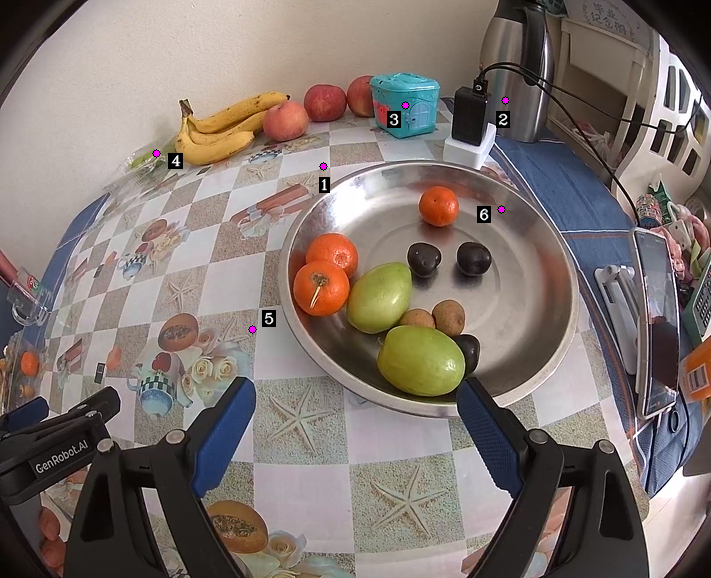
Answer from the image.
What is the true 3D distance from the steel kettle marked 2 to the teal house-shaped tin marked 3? 0.184m
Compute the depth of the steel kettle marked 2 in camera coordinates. 0.288m
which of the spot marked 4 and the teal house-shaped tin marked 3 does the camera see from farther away the spot marked 4
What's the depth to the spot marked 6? 0.222m
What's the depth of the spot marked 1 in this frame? 0.304m
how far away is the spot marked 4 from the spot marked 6 0.559m
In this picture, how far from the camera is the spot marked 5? 0.207m
